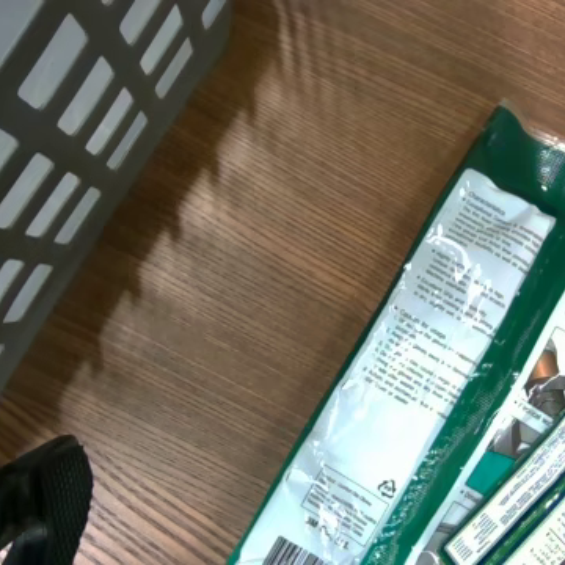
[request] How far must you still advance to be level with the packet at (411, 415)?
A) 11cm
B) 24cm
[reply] A
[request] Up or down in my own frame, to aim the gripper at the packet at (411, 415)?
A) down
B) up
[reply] A
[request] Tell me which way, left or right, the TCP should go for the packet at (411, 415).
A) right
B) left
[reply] A
